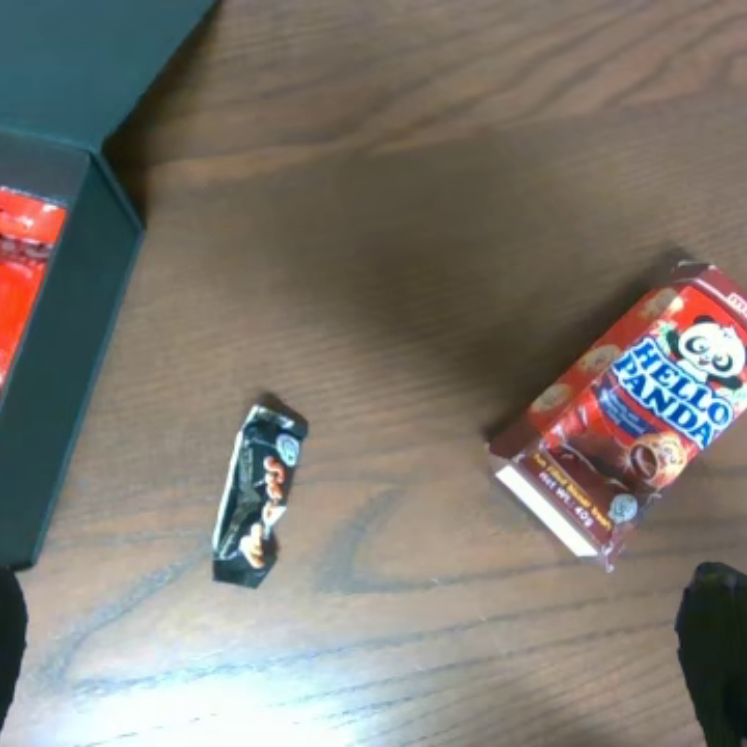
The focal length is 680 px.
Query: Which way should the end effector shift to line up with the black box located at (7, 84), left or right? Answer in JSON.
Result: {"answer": "left"}
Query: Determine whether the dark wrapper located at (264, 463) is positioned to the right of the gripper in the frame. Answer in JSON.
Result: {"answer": false}
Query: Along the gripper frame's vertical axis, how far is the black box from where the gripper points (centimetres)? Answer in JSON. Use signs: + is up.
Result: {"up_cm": 6.4}
